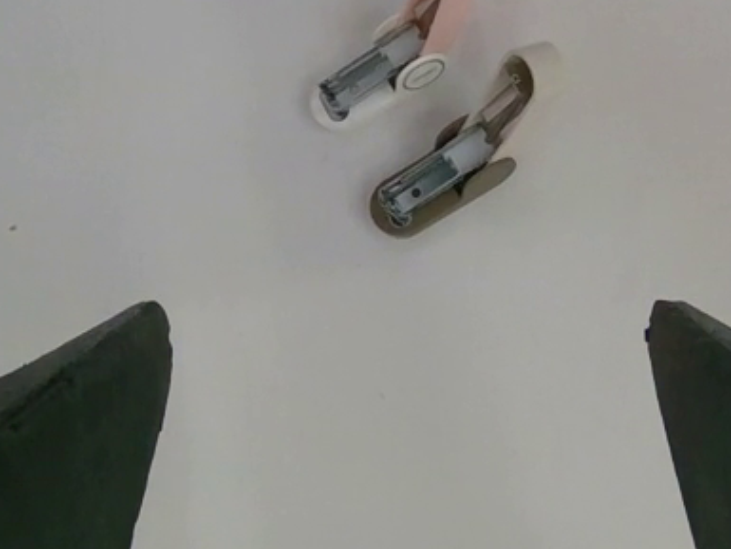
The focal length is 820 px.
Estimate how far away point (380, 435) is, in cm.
34.7
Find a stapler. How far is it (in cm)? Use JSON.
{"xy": [399, 65], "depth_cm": 36.5}
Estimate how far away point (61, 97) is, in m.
0.421
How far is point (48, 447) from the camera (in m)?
0.100
